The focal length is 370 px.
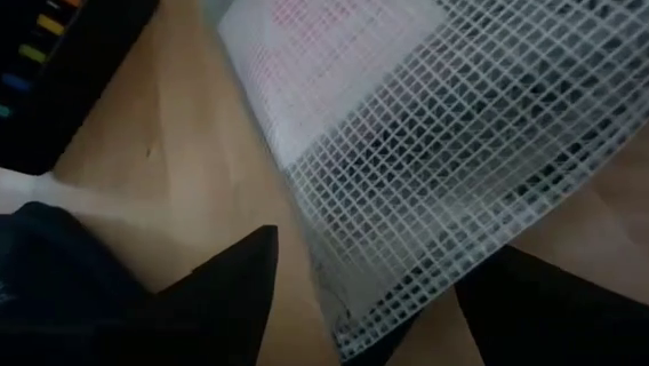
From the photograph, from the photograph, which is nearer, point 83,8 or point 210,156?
point 210,156

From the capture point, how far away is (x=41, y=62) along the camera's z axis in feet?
0.86

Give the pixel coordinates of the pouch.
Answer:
[434, 165]

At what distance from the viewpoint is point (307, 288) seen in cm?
15.1

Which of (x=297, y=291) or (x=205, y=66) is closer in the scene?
(x=297, y=291)

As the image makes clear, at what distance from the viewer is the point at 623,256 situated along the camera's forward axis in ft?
0.34

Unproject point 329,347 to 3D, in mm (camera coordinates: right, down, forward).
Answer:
(2, 62, 139)

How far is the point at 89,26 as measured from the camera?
0.881 ft

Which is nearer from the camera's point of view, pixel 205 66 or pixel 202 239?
pixel 202 239

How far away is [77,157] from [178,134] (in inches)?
4.80

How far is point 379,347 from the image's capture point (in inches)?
4.79

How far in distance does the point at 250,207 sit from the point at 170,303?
0.12 metres

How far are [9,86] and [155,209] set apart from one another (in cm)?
15.4

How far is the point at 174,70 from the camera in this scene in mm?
252

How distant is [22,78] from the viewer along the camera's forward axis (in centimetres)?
25.8

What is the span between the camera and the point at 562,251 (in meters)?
0.11

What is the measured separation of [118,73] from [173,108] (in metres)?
0.10

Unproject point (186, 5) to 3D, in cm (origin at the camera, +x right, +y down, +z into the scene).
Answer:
(-10.2, -13.1, 27.0)
